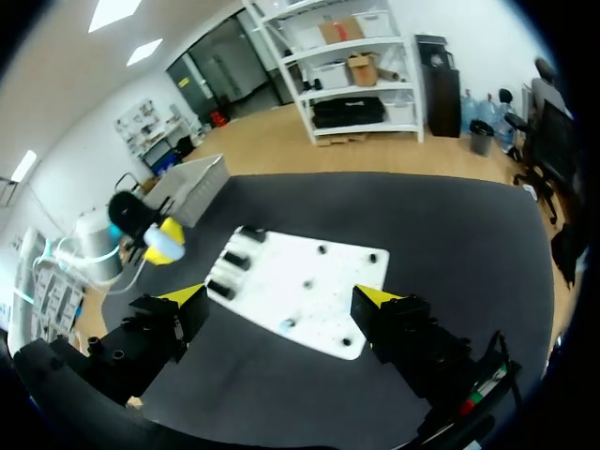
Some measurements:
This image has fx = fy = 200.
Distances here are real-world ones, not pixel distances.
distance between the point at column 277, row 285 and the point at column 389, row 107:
71.0 inches.
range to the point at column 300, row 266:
11.9 inches.
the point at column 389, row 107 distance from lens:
54.8 inches.
